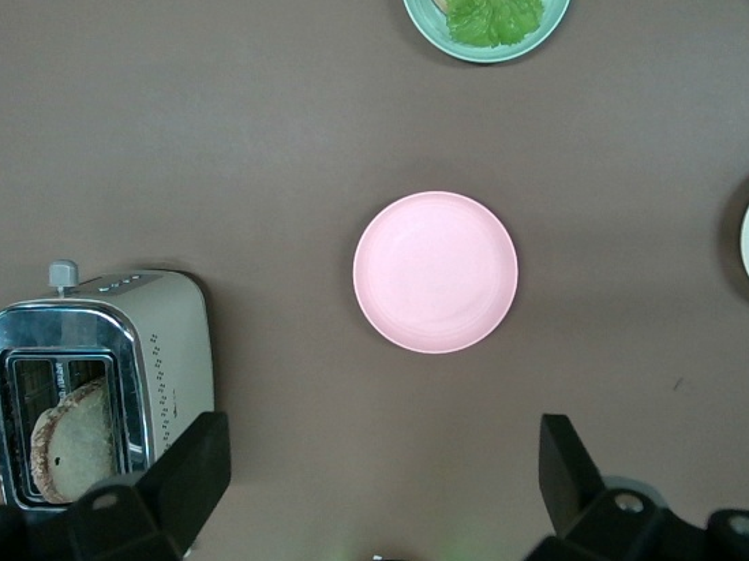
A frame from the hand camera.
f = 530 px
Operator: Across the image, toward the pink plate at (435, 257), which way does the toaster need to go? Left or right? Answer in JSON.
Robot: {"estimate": "right"}
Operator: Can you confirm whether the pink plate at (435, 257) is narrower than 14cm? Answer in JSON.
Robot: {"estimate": false}
